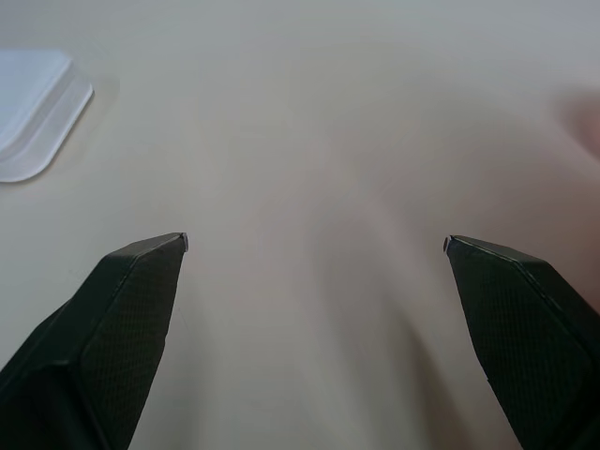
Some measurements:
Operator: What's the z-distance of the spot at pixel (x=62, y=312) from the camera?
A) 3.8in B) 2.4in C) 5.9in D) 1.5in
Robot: B
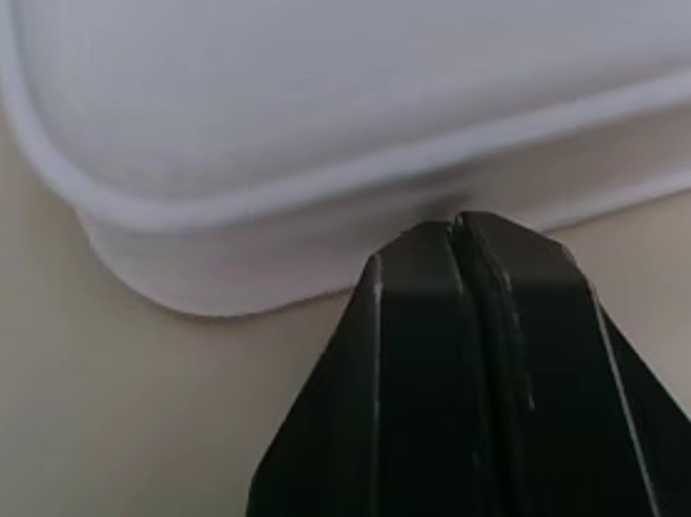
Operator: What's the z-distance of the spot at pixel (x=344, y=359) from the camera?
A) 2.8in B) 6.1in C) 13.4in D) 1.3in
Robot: A
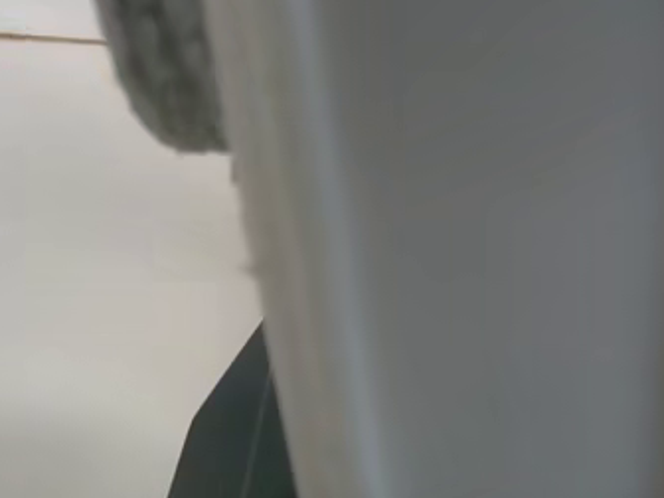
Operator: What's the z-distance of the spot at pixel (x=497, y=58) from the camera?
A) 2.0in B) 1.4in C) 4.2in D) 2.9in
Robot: A
